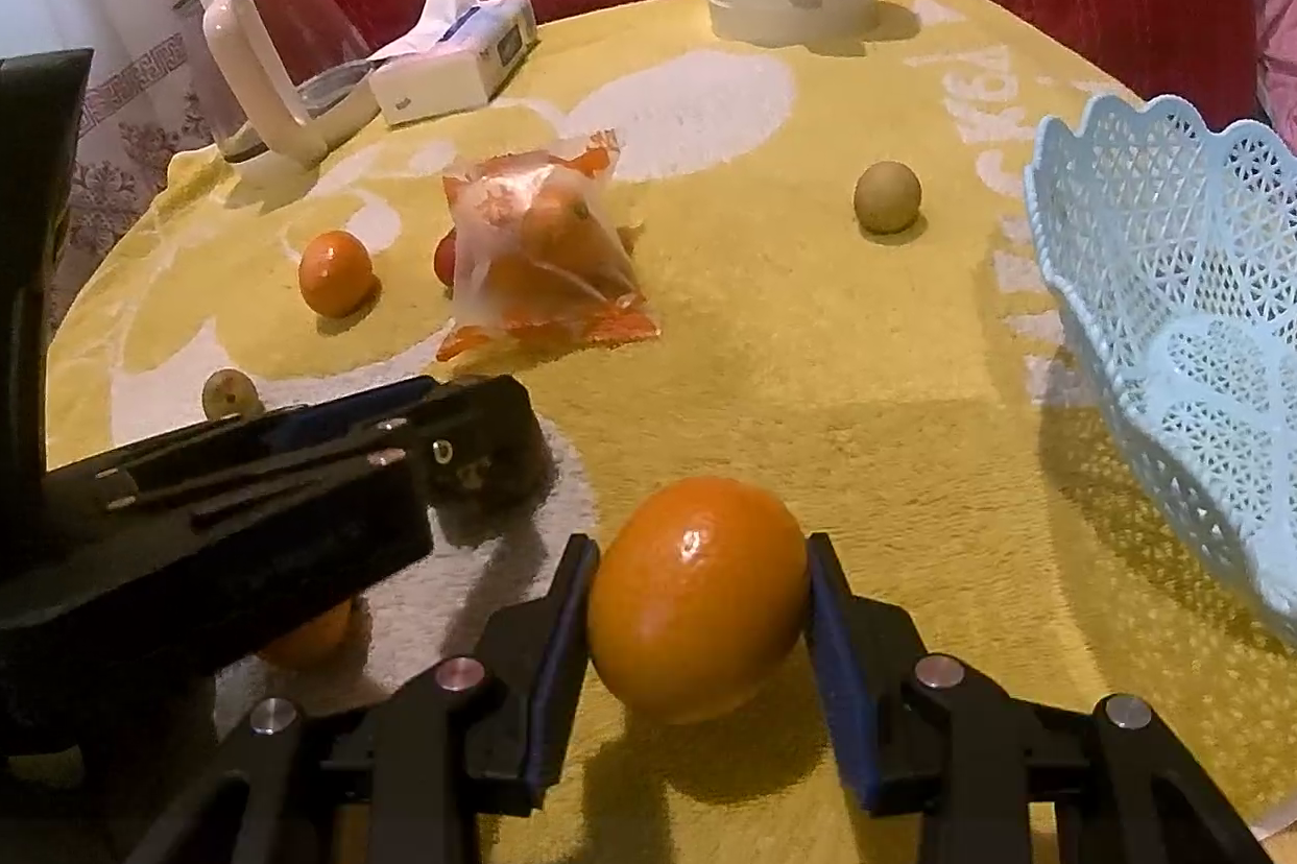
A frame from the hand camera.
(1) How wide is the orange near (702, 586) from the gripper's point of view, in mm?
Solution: About 34 millimetres.
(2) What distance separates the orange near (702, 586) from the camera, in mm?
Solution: About 95 millimetres.
